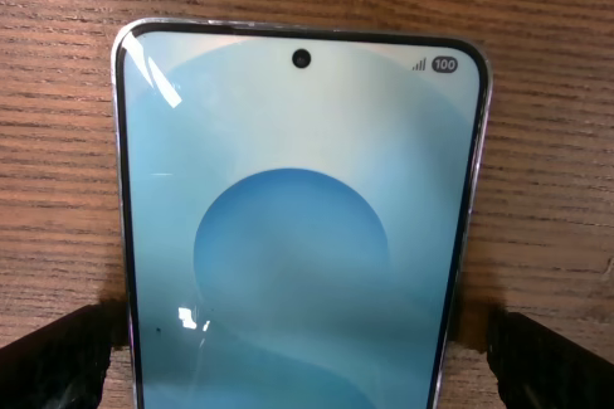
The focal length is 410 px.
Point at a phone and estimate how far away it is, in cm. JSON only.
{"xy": [300, 131], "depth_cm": 8.6}
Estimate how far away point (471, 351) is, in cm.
10.1
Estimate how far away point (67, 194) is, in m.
0.091
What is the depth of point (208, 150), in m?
0.086
